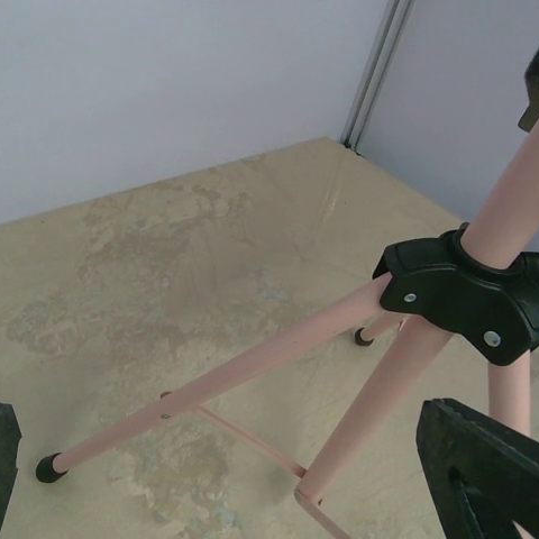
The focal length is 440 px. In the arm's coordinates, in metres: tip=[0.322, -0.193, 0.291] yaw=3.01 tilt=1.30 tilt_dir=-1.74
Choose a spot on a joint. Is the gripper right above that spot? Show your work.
Joint: pixel (503, 309)
Going straight down, the gripper lands: below the image
Error right in the image ≈ 0.105 m
Error up in the image ≈ 0.058 m
Image right, in the arm's axes = (cos(yaw), sin(yaw)) = (cos(3.01), sin(3.01)) = (-0.991, 0.131)
Image up, in the arm's axes = (-sin(yaw), cos(yaw)) = (-0.131, -0.991)
Move = error right · image right + error up · image up = 0.105 · (-0.991, 0.131) + 0.058 · (-0.131, -0.991) = (-0.112, -0.044) m
New position = tip + move = (0.322, -0.193) + (-0.112, -0.044) = (0.210, -0.237) m
Distance to move = √((-0.112)² + (-0.044)²) = 0.120 m
Lined up (within 0.02 m)? 0.120 ≥ 0.02, so no
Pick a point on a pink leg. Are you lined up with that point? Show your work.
Pink leg: pixel (358, 305)
Going straight down, the gripper lands: below the image
Error right in the image ≈ 0.063 m
Error up in the image ≈ 0.076 m
Image right, in the arm's axes = (cos(yaw), sin(yaw)) = (cos(3.01), sin(3.01)) = (-0.991, 0.131)
Image up, in the arm's axes = (-sin(yaw), cos(yaw)) = (-0.131, -0.991)
Move = error right · image right + error up · image up = 0.063 · (-0.991, 0.131) + 0.076 · (-0.131, -0.991) = (-0.072, -0.067) m
New position = tip + move = (0.322, -0.193) + (-0.072, -0.067) = (0.250, -0.260) m
Distance to move = √((-0.072)² + (-0.067)²) = 0.098 m
Lined up (within 0.02 m)? 0.098 ≥ 0.02, so no
